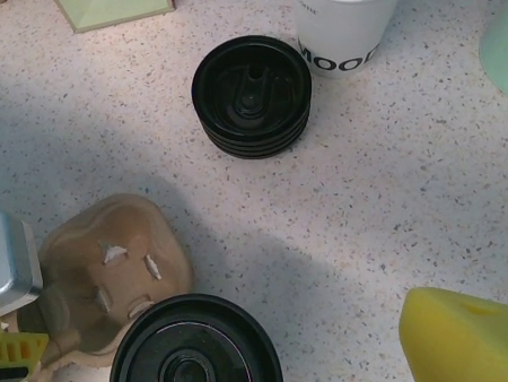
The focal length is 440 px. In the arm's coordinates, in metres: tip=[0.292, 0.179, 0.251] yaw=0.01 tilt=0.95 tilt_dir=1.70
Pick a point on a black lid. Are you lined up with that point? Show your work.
Black lid: at (195, 355)
Spot straight below the gripper: (246, 348)
Gap right in the picture ≈ -0.025 m
Gap up in the picture ≈ -0.004 m
Picture right, in the arm's axes = (cos(yaw), sin(yaw)) = (cos(0.01), sin(0.01)) = (1.000, 0.010)
Picture up, in the arm's axes = (-sin(yaw), cos(yaw)) = (-0.010, 1.000)
Move = gap right × picture right + gap up × picture up = -0.025 × (1.000, 0.010) + (-0.004) × (-0.010, 1.000) = (-0.025, -0.004) m
New position = tip + move = (0.292, 0.179) + (-0.025, -0.004) = (0.267, 0.175) m
Length of the move = √((-0.025)² + (-0.004)²) = 0.025 m
Lined up (within 0.02 m)? 0.025 ≥ 0.02, so no
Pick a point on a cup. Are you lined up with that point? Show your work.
Cup: at (341, 31)
Spot straight below the gripper: (246, 348)
Gap right in the picture ≈ 0.079 m
Gap up in the picture ≈ 0.209 m
Picture right, in the arm's axes = (cos(yaw), sin(yaw)) = (cos(0.01), sin(0.01)) = (1.000, 0.010)
Picture up, in the arm's axes = (-sin(yaw), cos(yaw)) = (-0.010, 1.000)
Move = gap right × picture right + gap up × picture up = 0.079 × (1.000, 0.010) + 0.209 × (-0.010, 1.000) = (0.077, 0.210) m
New position = tip + move = (0.292, 0.179) + (0.077, 0.210) = (0.369, 0.389) m
Length of the move = √(0.077² + 0.210²) = 0.224 m
Lined up (within 0.02 m)? 0.224 ≥ 0.02, so no
